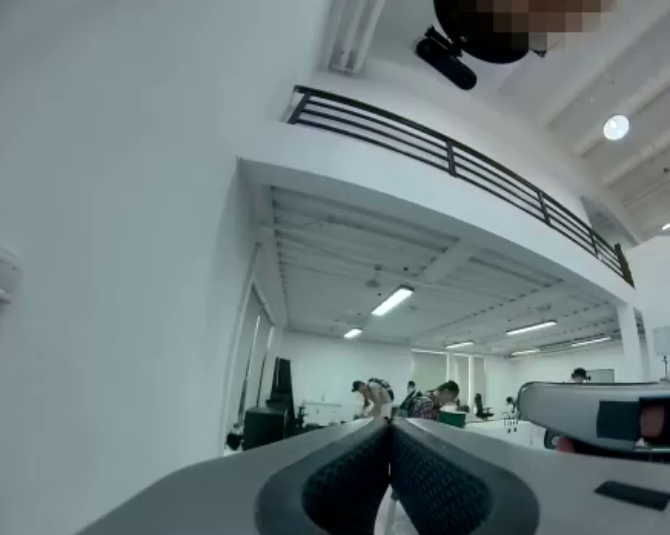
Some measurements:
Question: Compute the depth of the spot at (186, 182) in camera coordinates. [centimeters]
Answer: The camera sees the spot at (186, 182) at a depth of 97.4 centimeters.

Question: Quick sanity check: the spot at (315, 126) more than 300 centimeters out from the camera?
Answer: no

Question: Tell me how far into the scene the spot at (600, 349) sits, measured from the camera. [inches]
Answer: From the lens, the spot at (600, 349) is about 144.4 inches away.

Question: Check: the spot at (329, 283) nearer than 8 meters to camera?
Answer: yes

